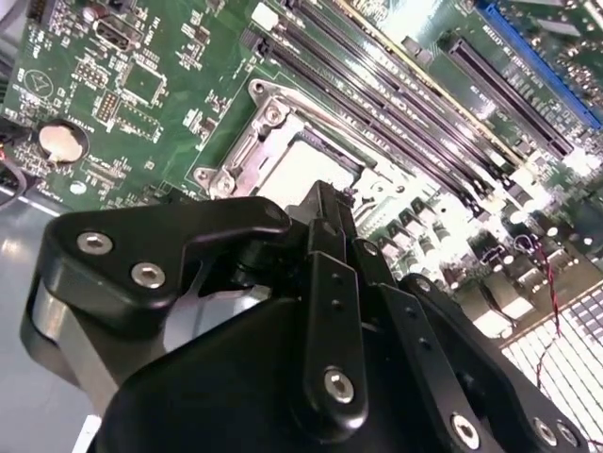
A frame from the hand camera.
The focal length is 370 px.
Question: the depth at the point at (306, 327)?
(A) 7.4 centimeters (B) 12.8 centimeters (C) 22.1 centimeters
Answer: (A)

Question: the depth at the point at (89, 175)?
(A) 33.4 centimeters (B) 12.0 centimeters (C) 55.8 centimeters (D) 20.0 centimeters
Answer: (D)

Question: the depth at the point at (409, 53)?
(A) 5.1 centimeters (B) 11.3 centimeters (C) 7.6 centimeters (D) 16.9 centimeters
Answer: (D)

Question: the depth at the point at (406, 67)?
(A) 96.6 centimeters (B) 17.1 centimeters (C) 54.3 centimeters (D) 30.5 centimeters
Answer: (B)

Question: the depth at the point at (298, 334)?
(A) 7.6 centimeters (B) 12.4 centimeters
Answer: (A)

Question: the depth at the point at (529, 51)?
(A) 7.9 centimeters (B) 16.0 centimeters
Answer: (B)

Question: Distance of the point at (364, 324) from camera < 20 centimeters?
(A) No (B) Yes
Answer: (B)

